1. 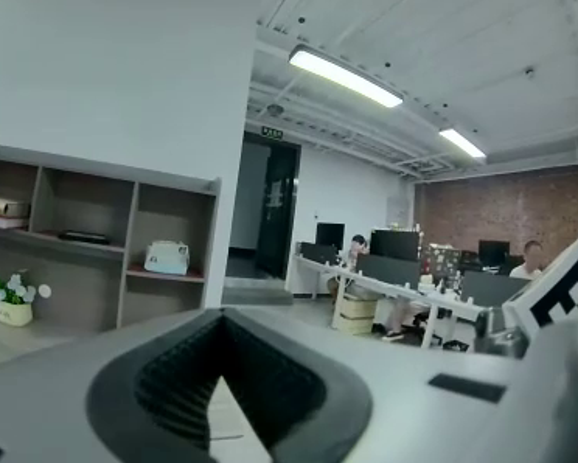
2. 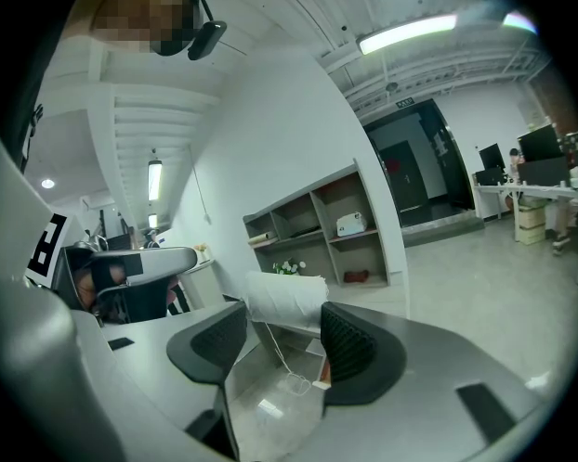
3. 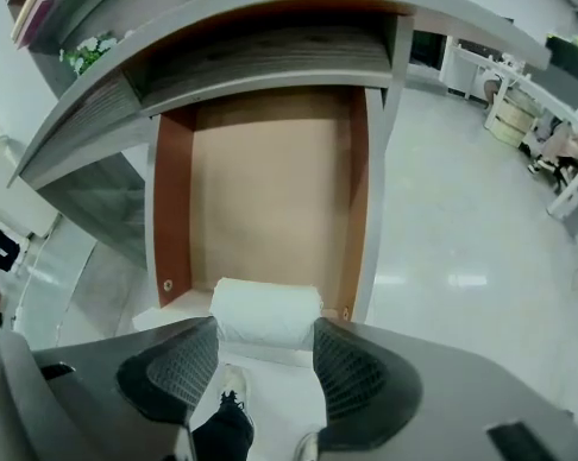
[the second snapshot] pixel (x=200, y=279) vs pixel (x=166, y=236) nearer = pixel (x=200, y=279)
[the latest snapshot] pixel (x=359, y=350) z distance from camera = 0.2ft
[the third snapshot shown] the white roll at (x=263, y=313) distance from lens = 0.3ft
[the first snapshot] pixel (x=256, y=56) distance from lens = 6.1ft
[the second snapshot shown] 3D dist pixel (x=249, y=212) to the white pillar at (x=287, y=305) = 3.7ft
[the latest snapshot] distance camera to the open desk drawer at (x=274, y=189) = 0.6ft
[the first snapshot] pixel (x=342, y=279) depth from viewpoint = 9.6ft
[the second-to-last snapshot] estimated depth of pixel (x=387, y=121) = 7.2ft
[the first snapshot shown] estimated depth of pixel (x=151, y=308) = 2.3ft
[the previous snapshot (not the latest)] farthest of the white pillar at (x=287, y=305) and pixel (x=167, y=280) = pixel (x=167, y=280)
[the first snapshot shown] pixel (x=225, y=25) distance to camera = 2.4ft
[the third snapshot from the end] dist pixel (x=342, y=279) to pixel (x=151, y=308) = 8.2ft
